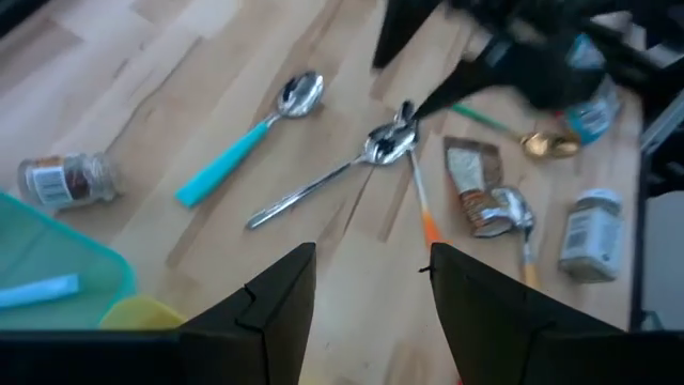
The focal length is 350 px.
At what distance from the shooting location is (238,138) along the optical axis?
347 mm

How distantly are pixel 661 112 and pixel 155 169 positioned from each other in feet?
2.346

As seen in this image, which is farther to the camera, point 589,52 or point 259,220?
point 589,52

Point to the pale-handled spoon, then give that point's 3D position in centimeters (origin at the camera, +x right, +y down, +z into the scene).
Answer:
(502,209), at (16.9, 1.4, 37.1)

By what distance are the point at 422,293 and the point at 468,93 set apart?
0.202m

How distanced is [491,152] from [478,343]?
394mm

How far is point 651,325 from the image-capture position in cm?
42.2

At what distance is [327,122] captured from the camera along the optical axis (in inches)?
15.01

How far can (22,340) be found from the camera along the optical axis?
1.36 inches

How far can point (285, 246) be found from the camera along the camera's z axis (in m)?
0.327

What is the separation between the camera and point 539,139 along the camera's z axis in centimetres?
44.6

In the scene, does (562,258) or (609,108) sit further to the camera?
(609,108)

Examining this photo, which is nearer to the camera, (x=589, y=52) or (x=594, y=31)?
(x=589, y=52)

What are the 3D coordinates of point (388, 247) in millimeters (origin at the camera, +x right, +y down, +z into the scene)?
(45, 53, 356)

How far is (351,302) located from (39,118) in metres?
0.323

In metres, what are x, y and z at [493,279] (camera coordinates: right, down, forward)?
(0.034, 0.019, 0.079)

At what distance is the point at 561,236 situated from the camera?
1.392ft

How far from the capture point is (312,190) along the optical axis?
35.1 centimetres
